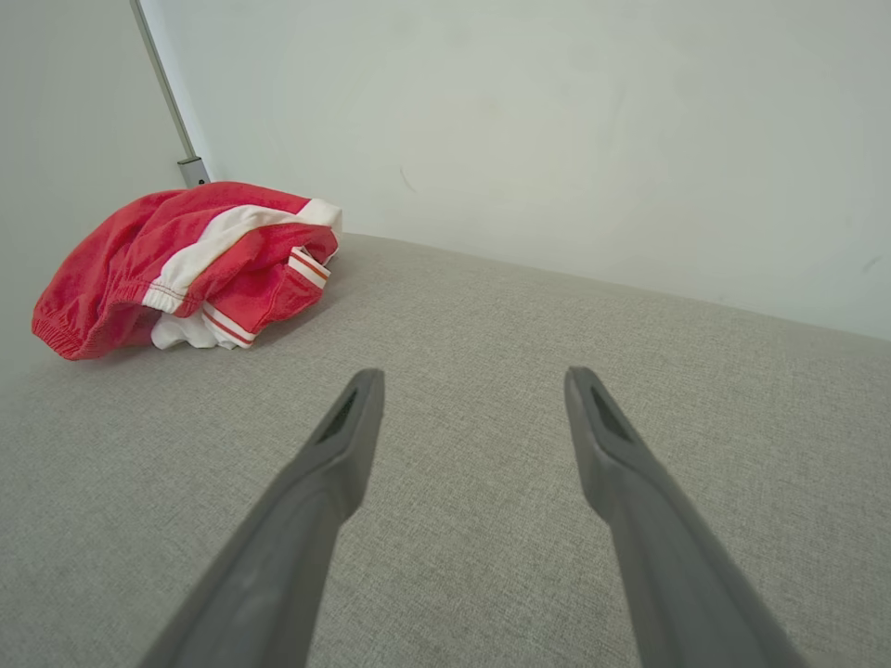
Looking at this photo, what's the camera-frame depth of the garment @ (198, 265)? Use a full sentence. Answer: From where the picture was taken, the garment @ (198, 265) is about 11.7 inches away.
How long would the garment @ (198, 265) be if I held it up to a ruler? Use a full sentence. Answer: At full length, the garment @ (198, 265) measures close to 8.2 inches.
